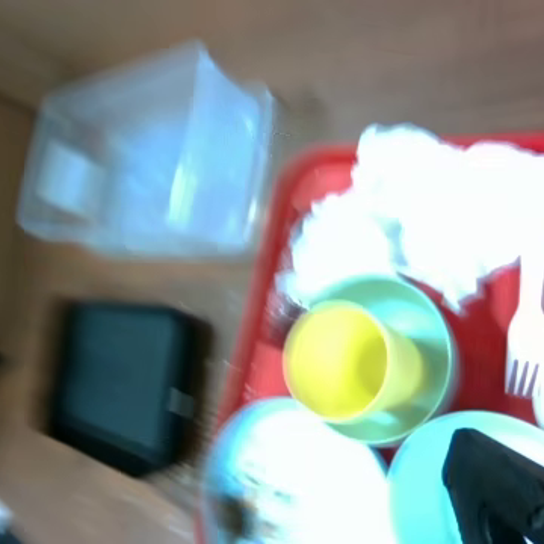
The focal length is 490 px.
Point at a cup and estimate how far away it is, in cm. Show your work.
Position in the image: (354, 361)
Edge pixels: (293, 328), (402, 404)
Apparent span = √((402 − 293)² + (404 − 328)²) = 133 px
Actual span ≈ 8.4 cm
Depth = focal length × actual span ÷ apparent span = 490 × 8.4 ÷ 133 = 30.9 cm
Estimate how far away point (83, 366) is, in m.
0.660
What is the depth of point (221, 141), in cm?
48.0
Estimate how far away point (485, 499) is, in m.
0.082
